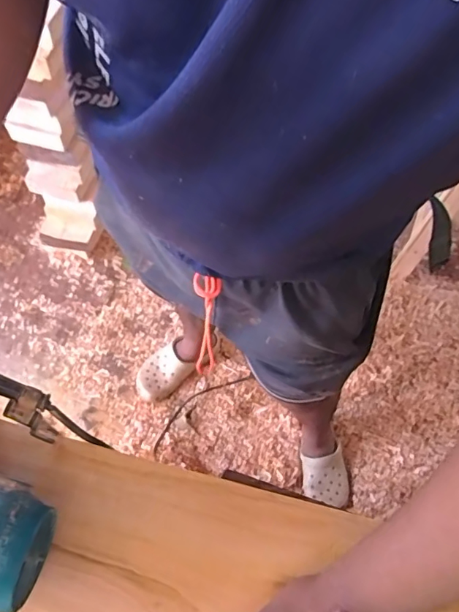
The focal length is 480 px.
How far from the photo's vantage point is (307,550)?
346 mm

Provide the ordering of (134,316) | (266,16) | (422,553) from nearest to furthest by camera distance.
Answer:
(266,16) → (422,553) → (134,316)

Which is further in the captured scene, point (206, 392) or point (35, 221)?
point (35, 221)

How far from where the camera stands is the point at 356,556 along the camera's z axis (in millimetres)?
298

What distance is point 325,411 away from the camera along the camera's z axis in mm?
947

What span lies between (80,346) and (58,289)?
20.5cm

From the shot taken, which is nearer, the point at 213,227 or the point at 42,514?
the point at 42,514

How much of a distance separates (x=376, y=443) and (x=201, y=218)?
1.021 m

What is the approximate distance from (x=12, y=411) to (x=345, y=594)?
262 mm

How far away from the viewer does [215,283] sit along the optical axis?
507 millimetres

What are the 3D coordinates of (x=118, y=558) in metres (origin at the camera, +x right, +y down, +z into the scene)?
(-0.085, 0.192, 0.331)

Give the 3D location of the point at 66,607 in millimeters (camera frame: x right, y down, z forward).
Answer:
(-119, 219, 311)

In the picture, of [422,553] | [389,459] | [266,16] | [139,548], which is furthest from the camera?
[389,459]

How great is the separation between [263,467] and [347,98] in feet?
3.495

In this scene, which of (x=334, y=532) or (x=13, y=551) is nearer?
(x=13, y=551)

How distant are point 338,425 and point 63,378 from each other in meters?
0.754

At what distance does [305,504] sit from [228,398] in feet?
2.972

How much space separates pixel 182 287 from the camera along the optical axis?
23.83 inches

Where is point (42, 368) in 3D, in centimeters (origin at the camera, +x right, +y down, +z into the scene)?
(-51.8, 18.0, 127.4)

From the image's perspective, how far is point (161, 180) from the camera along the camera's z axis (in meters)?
0.323

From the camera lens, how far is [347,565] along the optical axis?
299 mm

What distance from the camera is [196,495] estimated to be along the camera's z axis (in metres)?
0.357

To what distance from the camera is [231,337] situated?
25.81 inches
